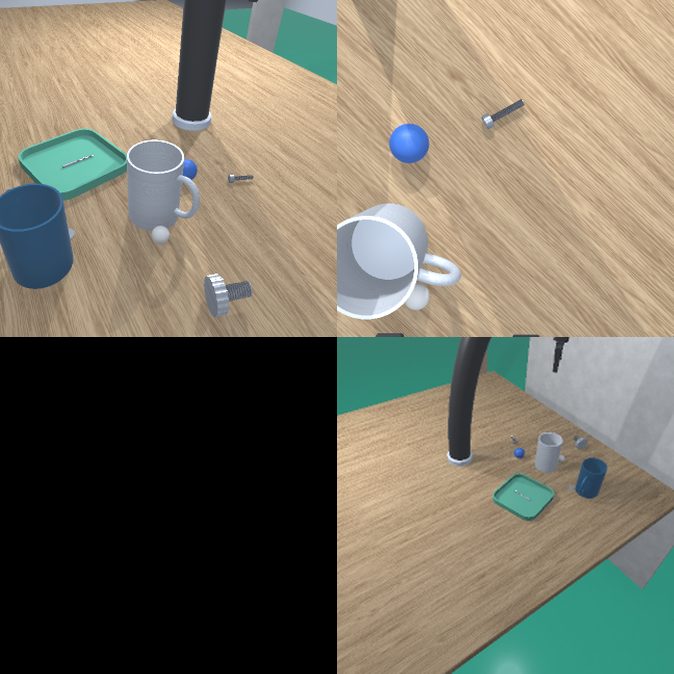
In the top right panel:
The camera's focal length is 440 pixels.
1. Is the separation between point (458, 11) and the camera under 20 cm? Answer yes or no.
No.
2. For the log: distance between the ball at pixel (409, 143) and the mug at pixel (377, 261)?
13.1 cm.
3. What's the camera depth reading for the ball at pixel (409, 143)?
41.3 cm.
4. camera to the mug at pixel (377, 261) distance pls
44.5 cm.
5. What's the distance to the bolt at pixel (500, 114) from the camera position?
45.1 cm.
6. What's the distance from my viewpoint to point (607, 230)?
47.5 cm.
